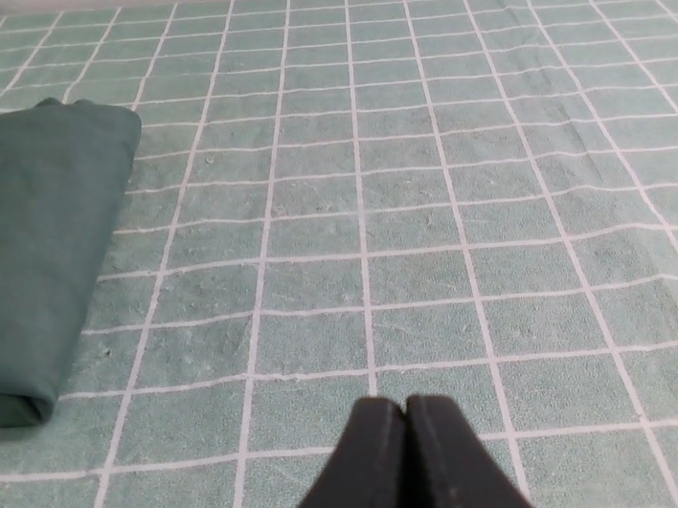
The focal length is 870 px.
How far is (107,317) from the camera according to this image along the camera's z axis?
395 millimetres

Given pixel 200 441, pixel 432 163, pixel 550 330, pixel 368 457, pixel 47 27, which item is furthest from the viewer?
pixel 47 27

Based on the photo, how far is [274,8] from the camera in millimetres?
720

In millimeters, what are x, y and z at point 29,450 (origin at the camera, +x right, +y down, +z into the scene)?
(-116, 73, 334)

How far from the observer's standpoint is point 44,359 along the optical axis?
13.15 inches

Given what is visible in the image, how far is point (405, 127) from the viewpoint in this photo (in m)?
0.525

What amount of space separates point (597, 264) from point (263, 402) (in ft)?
0.544

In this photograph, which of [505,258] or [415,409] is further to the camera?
[505,258]

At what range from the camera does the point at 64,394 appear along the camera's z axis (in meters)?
0.357

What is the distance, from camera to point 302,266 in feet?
1.356

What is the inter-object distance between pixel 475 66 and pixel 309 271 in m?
0.255

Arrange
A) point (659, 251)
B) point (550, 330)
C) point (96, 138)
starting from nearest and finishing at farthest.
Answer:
1. point (550, 330)
2. point (659, 251)
3. point (96, 138)

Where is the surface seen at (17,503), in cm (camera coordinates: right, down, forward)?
(-11.2, 8.7, 31.3)

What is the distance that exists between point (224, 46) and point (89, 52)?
10.4 cm

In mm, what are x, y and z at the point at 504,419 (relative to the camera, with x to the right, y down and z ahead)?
(62, 62, 323)

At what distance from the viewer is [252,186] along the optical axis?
48.0 cm

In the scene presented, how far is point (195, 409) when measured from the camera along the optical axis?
34.3 cm

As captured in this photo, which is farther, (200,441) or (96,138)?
(96,138)

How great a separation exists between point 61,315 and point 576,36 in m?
0.433

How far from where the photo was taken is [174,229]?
450 millimetres

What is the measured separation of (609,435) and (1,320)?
0.230 m

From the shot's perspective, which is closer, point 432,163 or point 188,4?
point 432,163

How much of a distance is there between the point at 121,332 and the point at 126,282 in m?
0.037
